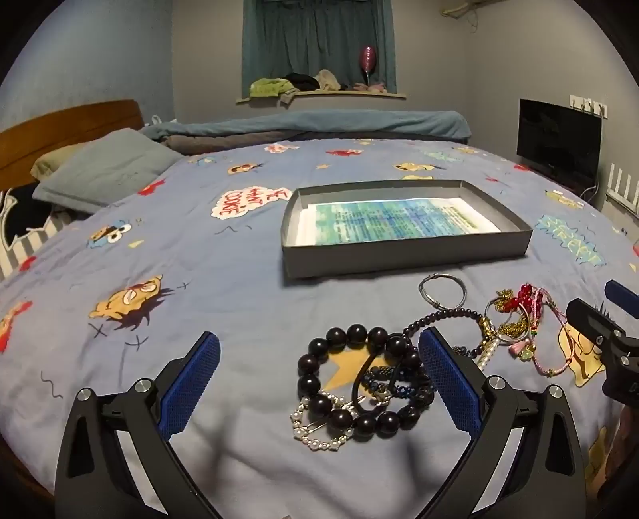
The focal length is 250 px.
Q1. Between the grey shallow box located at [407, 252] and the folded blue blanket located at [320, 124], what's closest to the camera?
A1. Comparing how far the grey shallow box located at [407, 252] and the folded blue blanket located at [320, 124] are from the camera, the nearer is the grey shallow box.

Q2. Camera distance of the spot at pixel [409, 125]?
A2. The range from the camera to the spot at pixel [409, 125] is 1.067 metres.

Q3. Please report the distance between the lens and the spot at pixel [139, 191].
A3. The depth of the spot at pixel [139, 191] is 0.567 metres.

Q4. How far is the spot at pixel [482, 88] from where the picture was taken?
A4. The range from the camera to the spot at pixel [482, 88] is 1.463 metres.

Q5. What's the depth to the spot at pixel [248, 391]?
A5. Relative to the camera, the spot at pixel [248, 391] sits at a depth of 0.143 metres.

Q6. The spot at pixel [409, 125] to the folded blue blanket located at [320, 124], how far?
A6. The distance from the spot at pixel [409, 125] to the folded blue blanket located at [320, 124] is 0.463 metres.

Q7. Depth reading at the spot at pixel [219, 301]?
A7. The camera sees the spot at pixel [219, 301] at a depth of 0.221 metres.

